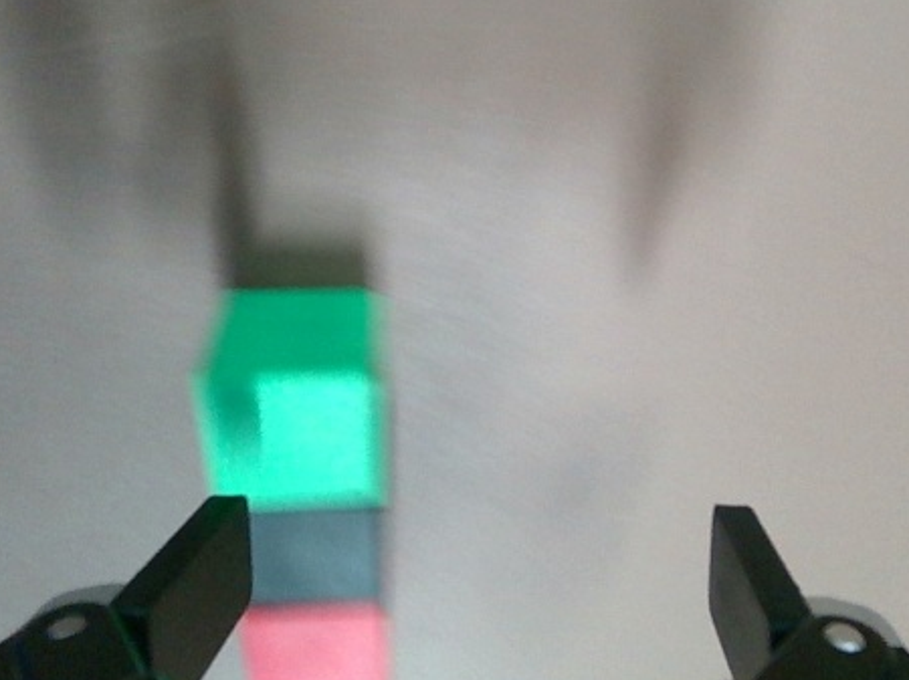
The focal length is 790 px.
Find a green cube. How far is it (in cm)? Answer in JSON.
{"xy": [289, 392], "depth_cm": 15.5}
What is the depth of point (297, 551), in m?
0.183
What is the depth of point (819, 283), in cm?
20.7
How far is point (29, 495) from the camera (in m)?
0.210
